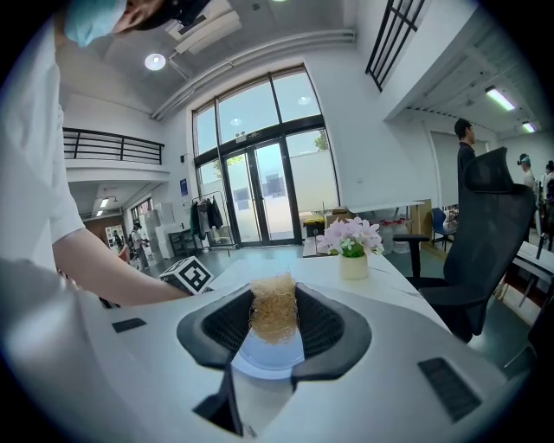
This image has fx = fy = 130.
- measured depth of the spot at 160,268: 2.538 meters
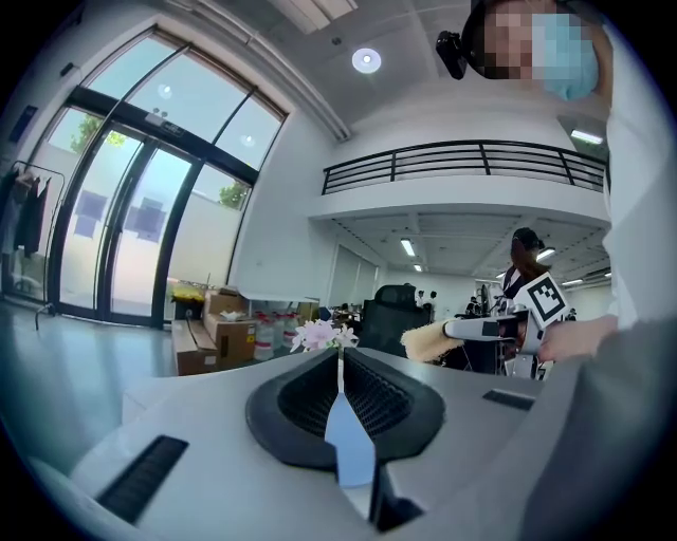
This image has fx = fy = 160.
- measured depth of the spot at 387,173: 2.521 meters
